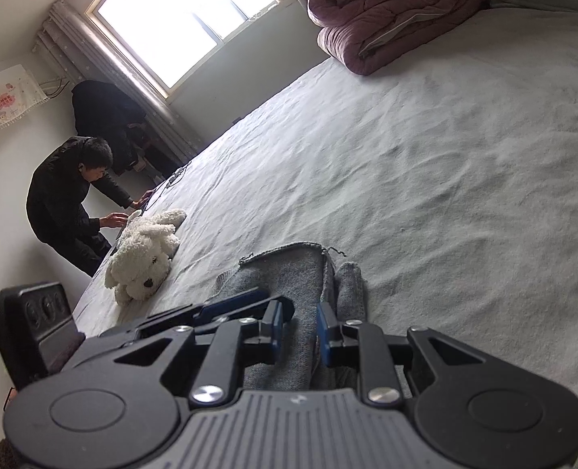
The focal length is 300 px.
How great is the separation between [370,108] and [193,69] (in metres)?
2.33

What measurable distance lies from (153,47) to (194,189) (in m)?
2.22

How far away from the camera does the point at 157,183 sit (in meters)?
2.63

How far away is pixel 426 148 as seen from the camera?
30.5cm

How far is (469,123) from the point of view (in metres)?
0.28

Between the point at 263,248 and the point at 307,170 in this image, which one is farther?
the point at 307,170

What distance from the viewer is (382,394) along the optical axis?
57mm

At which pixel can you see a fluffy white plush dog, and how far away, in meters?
(145, 258), 0.553 meters

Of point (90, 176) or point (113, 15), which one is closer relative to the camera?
point (90, 176)

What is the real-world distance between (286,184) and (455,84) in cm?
31.6

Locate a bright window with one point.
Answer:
(189, 21)

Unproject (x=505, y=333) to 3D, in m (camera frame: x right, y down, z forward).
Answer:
(0.129, 0.060, 0.138)

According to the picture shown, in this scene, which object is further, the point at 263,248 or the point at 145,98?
the point at 145,98

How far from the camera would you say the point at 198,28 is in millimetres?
2091

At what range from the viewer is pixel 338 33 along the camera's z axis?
26.59 inches

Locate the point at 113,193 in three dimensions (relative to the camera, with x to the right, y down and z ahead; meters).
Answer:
(-1.104, -0.258, 1.648)

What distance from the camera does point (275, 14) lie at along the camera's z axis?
189.8 centimetres

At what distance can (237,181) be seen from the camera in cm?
69.7

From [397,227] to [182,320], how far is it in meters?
0.20
